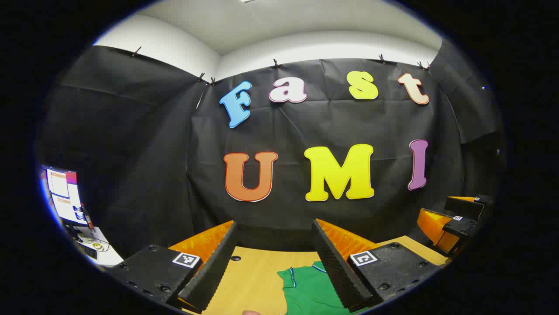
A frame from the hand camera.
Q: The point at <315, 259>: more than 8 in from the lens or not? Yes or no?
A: yes
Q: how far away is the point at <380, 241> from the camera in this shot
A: around 19.6 in
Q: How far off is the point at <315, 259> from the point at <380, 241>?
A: around 15.8 in
